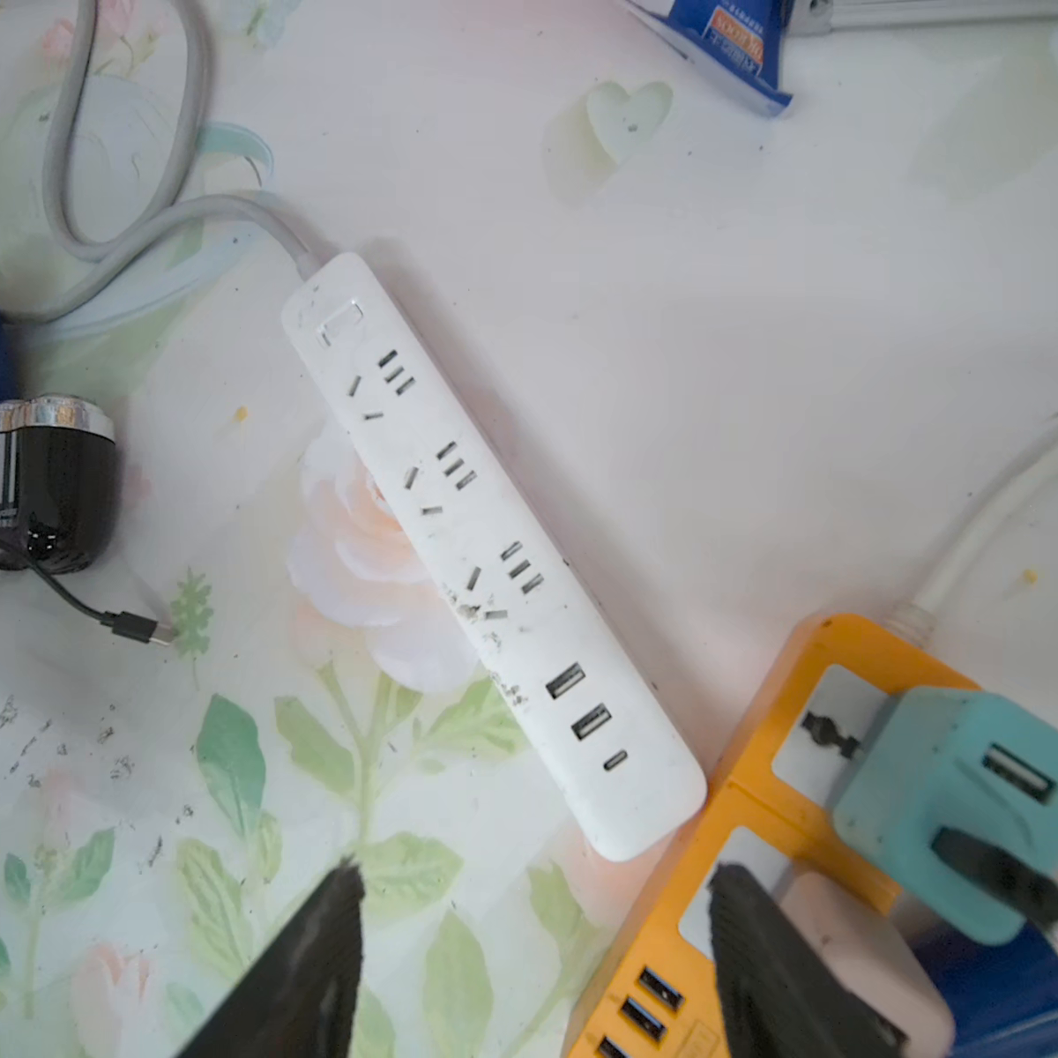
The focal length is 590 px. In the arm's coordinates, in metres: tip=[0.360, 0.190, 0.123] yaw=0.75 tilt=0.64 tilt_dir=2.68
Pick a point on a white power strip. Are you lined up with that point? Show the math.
White power strip: pixel (589, 714)
Spot straight below the gripper: (614, 773)
Offset right in the image ≈ -0.007 m
Offset up in the image ≈ 0.016 m
Image right, in the arm's axes = (cos(yaw), sin(yaw)) = (cos(0.75), sin(0.75)) = (0.732, 0.682)
Image up, in the arm's axes = (-sin(yaw), cos(yaw)) = (-0.682, 0.732)
Move = offset right × image right + offset up × image up = -0.007 × (0.732, 0.682) + 0.016 × (-0.682, 0.732) = (-0.016, 0.007) m
Target = tip + move = (0.360, 0.190) + (-0.016, 0.007) = (0.344, 0.197) m
Distance to move = √((-0.016)² + 0.007²) = 0.017 m
Lined up (within 0.02 m)? 0.017 < 0.02, so yes
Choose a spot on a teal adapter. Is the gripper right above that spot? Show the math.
Teal adapter: pixel (965, 765)
Spot straight below the gripper: (614, 773)
Offset right in the image ≈ 0.076 m
Offset up in the image ≈ 0.015 m
Image right, in the arm's axes = (cos(yaw), sin(yaw)) = (cos(0.75), sin(0.75)) = (0.732, 0.682)
Image up, in the arm's axes = (-sin(yaw), cos(yaw)) = (-0.682, 0.732)
Move = offset right × image right + offset up × image up = 0.076 × (0.732, 0.682) + 0.015 × (-0.682, 0.732) = (0.045, 0.063) m
Target = tip + move = (0.360, 0.190) + (0.045, 0.063) = (0.405, 0.253) m
Distance to move = √(0.045² + 0.063²) = 0.077 m
Lined up (within 0.02 m)? 0.077 ≥ 0.02, so no
